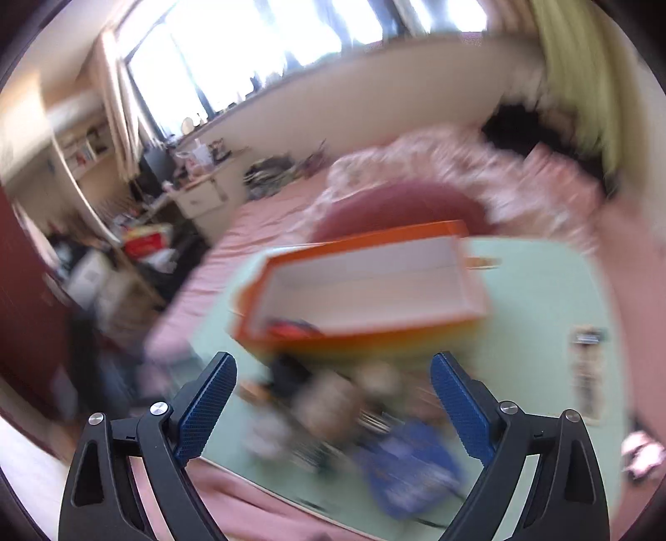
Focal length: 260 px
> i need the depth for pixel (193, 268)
about 155.3 cm
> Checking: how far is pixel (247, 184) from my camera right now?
about 141.8 cm
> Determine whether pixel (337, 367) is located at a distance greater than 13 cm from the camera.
yes
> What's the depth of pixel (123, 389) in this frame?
about 15.2 cm
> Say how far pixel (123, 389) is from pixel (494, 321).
about 35.7 cm
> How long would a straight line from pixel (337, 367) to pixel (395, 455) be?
about 10.5 cm
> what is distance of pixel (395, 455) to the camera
about 15.8 cm
